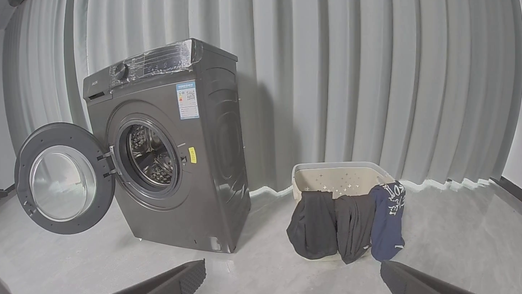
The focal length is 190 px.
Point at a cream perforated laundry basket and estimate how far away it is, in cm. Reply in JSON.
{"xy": [347, 177], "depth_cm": 83.8}
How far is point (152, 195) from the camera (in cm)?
66.5
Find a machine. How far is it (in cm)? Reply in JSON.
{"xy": [177, 181], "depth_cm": 62.9}
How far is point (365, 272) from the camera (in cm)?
66.7
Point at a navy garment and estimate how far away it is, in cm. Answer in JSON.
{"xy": [387, 240], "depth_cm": 58.5}
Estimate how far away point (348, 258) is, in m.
0.615
